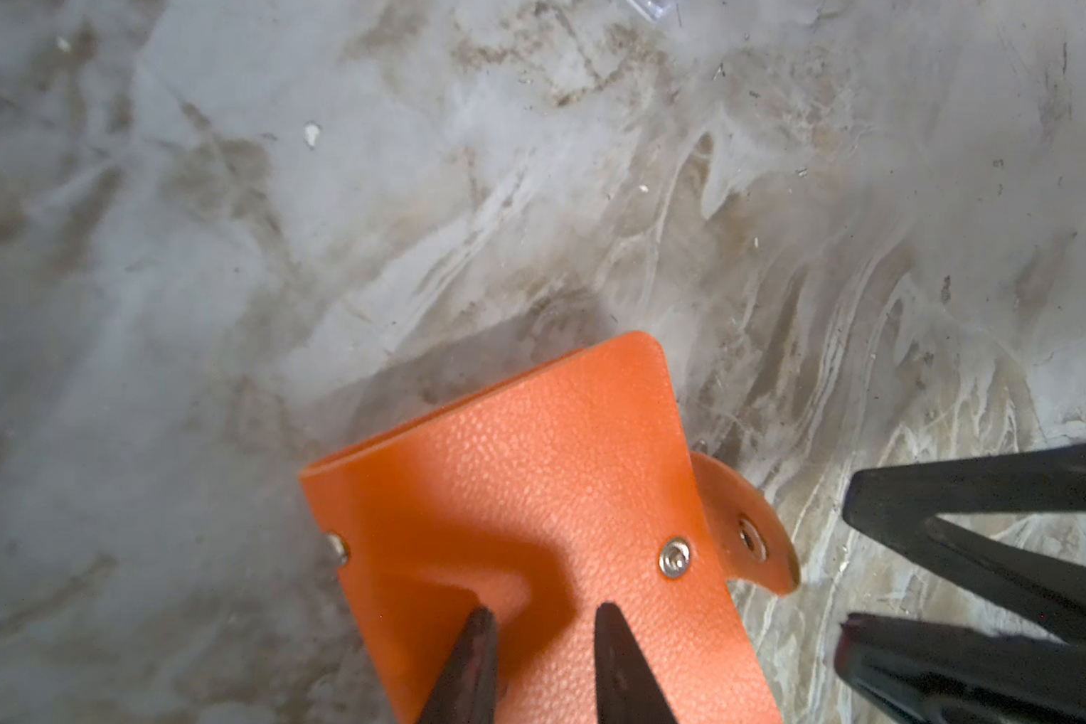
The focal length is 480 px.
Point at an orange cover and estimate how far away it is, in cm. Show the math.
Pixel: (518, 504)
Edge pixels: (374, 662), (714, 543)
Apparent size = sqrt((714 - 374)^2 + (662 - 543)^2) = 360 px
True size: about 7.6 cm
Depth = focal length * true size / apparent size = 480 * 7.6 / 360 = 10.1 cm
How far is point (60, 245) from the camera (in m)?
0.08
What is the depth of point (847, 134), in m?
0.15
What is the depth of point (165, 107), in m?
0.08
